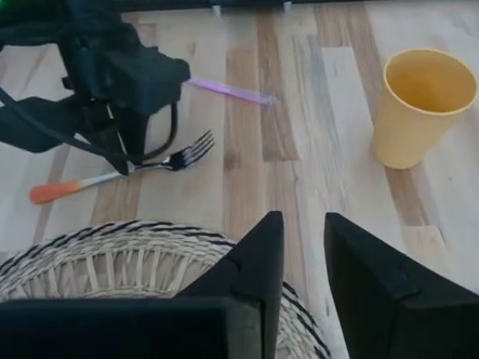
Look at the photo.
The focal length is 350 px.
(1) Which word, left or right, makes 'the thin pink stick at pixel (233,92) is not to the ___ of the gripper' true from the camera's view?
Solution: right
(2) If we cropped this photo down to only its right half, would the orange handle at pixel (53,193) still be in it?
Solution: no
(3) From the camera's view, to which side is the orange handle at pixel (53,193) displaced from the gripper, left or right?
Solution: left
